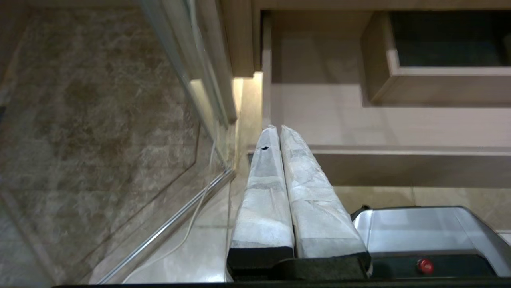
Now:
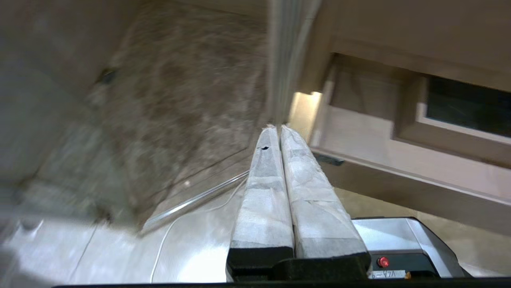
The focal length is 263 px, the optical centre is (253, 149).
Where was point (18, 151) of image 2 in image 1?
out of view
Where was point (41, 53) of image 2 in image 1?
out of view
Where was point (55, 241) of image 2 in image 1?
out of view
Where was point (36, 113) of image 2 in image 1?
out of view
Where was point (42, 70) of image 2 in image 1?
out of view
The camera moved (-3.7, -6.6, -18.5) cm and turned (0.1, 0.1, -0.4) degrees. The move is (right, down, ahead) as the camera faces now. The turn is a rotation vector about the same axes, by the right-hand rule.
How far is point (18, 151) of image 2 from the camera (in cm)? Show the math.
In image 1: out of view, so can't triangulate
Depth ≈ 105.5 cm
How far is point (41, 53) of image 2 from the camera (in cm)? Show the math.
In image 1: out of view, so can't triangulate
Depth ≈ 112.6 cm
